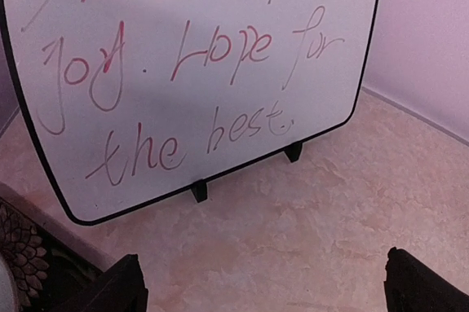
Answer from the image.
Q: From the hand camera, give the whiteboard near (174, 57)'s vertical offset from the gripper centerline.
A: up: 1.6 inches
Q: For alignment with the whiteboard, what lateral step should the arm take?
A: left: 2.8 inches
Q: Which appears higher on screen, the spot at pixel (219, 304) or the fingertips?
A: the fingertips
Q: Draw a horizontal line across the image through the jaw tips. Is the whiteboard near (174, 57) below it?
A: no
